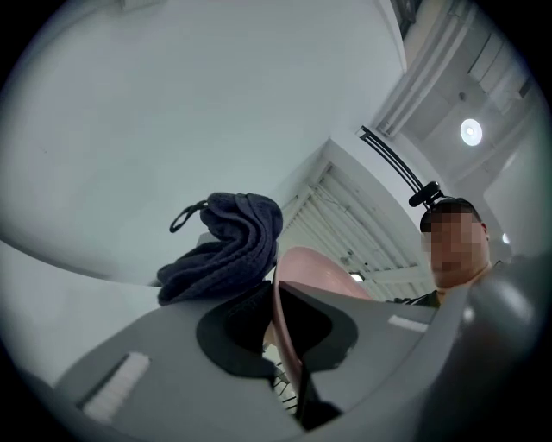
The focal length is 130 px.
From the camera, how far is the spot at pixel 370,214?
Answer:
Depth: 147.7 cm.
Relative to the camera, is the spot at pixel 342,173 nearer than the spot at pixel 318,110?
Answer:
No.
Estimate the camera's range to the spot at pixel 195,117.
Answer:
Looks like 26.1 cm.
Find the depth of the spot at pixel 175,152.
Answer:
Roughly 29.0 cm.
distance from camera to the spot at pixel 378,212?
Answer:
Around 137.7 cm.
